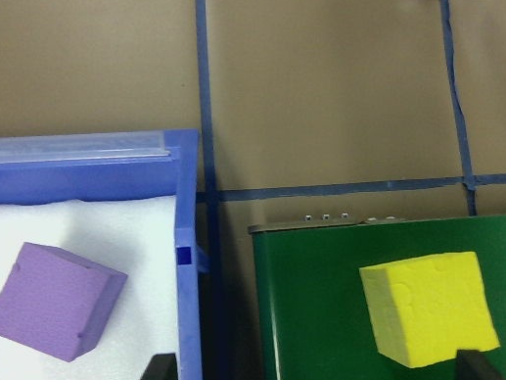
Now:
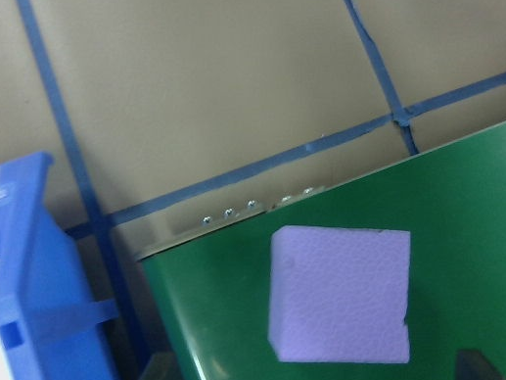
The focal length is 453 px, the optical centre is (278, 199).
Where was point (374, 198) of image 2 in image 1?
[441, 239]
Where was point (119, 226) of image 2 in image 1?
[227, 203]
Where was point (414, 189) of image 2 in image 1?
[473, 241]
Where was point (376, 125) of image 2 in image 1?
[448, 183]
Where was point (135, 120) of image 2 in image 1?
[261, 124]
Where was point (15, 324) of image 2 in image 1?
[189, 249]
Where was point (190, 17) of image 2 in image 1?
[324, 55]
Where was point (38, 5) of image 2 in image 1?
[211, 13]
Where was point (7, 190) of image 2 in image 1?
[171, 151]
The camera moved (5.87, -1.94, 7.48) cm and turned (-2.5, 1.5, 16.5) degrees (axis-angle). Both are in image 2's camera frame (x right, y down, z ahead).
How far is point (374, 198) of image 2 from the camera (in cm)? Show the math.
Same point in image 1: (441, 239)
Lens distortion: small
Without the rotation = (441, 239) rotated by (2.5, -1.5, -16.5) degrees = (430, 173)
Parallax in x = 430 - 374 = 56 px
Pixels from centre = 430 - 278 = 152 px
Depth = (focal length · move right - pixels from centre · move ahead) / parallax = (453 · 5.87 - 152 · 7.48) / 56 = (2659.11 - 1136.96) / 56 = 1522.15 / 56 = 27.2 cm
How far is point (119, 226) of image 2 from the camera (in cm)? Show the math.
Same point in image 1: (227, 203)
Lens distortion: small
Without the rotation = (227, 203) rotated by (2.5, -1.5, -16.5) degrees = (216, 200)
Parallax in x = 216 - 119 = 97 px
Pixels from centre = 216 - 278 = -62 px
Depth = (focal length · move right - pixels from centre · move ahead) / parallax = (453 · 5.87 - (-62) · 7.48) / 97 = (2659.11 - (-463.76)) / 97 = 3122.87 / 97 = 32.2 cm
